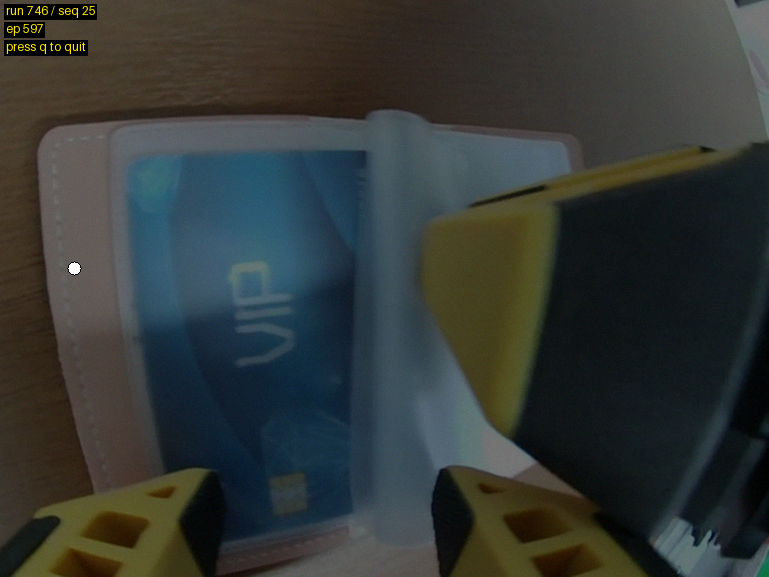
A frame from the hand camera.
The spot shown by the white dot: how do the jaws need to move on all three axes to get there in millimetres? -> 53 millimetres left, 44 millimetres up, 13 millimetres forward
